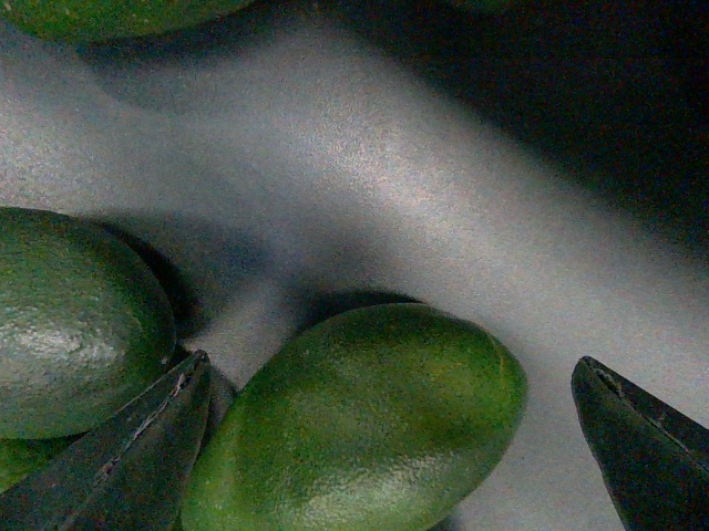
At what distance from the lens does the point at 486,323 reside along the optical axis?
143 millimetres

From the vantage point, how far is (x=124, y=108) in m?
0.130

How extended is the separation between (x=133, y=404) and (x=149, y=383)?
3.2 cm

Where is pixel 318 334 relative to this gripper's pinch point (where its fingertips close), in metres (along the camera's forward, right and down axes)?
(0.013, -0.017, -0.006)

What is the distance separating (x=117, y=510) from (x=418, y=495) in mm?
57

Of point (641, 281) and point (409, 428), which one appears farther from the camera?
point (641, 281)

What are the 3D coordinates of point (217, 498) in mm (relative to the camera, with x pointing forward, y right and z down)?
(101, -32, 52)

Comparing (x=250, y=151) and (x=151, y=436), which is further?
(x=250, y=151)

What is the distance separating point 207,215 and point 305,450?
0.256ft

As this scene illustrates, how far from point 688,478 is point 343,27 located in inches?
5.23

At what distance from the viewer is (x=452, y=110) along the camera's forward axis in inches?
5.24

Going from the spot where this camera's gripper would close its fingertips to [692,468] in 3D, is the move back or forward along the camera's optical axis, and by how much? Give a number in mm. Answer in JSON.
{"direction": "back", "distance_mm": 32}

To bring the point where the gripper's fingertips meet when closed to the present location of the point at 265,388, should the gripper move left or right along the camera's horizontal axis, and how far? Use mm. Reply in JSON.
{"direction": "left", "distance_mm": 30}

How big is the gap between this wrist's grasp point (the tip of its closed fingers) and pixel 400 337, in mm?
9

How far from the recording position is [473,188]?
137mm

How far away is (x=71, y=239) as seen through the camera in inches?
4.22

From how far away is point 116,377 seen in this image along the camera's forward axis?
0.103 metres

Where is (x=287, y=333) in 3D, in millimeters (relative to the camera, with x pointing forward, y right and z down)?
(143, -22, 20)

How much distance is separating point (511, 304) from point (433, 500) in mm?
70

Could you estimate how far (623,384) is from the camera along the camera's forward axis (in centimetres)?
8.7

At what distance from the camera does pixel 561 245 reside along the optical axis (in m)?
0.140

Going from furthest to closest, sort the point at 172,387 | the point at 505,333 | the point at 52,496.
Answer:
the point at 505,333 > the point at 172,387 > the point at 52,496

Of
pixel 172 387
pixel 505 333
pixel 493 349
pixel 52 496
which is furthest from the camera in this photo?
pixel 505 333

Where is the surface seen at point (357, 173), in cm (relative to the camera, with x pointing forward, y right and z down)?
(13.6, 0.1, -3.0)

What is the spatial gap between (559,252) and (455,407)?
0.232 feet

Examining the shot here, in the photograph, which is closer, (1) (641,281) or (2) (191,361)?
(2) (191,361)

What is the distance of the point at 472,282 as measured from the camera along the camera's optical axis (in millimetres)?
141
